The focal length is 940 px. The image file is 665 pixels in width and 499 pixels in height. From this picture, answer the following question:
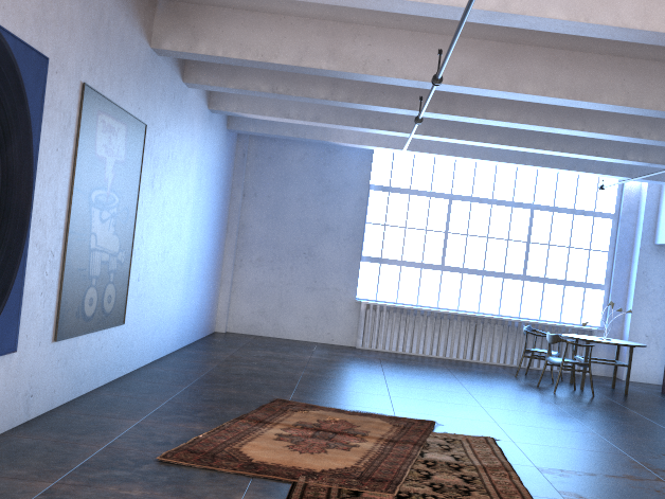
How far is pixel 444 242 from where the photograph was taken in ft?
56.5

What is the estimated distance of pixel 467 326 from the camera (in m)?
16.9

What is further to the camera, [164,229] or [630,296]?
[630,296]

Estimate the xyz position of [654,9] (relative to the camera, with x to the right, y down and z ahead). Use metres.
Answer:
(2.38, -1.77, 6.93)

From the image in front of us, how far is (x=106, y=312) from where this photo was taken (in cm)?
921

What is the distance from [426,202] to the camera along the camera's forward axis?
56.7 feet

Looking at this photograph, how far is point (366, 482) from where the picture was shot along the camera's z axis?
20.8ft

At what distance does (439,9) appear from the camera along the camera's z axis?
23.2ft

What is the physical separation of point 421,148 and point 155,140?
611cm

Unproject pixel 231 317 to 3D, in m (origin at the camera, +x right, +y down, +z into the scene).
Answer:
(-1.85, 1.24, 17.20)

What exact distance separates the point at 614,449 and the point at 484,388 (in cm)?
399

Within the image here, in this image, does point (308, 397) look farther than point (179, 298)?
No

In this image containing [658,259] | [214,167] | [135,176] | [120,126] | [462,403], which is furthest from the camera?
[658,259]

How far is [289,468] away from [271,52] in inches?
193

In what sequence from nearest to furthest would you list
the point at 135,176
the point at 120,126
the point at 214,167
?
1. the point at 120,126
2. the point at 135,176
3. the point at 214,167

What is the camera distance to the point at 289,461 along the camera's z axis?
6717 millimetres

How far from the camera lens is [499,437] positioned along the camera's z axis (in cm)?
896

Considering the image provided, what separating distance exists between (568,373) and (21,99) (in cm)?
1252

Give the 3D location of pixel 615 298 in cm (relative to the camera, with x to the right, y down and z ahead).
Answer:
(521, 89, 1704)

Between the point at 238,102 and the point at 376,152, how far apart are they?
13.9ft

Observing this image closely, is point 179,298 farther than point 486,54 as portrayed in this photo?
Yes

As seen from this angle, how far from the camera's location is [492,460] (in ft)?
25.0

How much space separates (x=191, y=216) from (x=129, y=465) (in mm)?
7363
